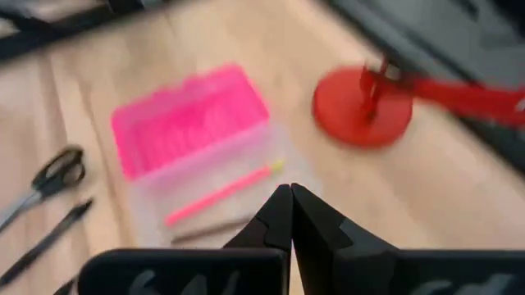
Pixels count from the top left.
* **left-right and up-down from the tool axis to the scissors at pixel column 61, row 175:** left 30.8 cm, down 11.6 cm
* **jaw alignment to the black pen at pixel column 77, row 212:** left 26.6 cm, down 15.2 cm
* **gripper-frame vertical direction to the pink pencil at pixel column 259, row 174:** down
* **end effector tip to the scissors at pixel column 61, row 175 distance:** 41.4 cm
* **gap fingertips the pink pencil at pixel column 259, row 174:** 26.3 cm
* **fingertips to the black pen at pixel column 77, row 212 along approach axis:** 21.0 cm
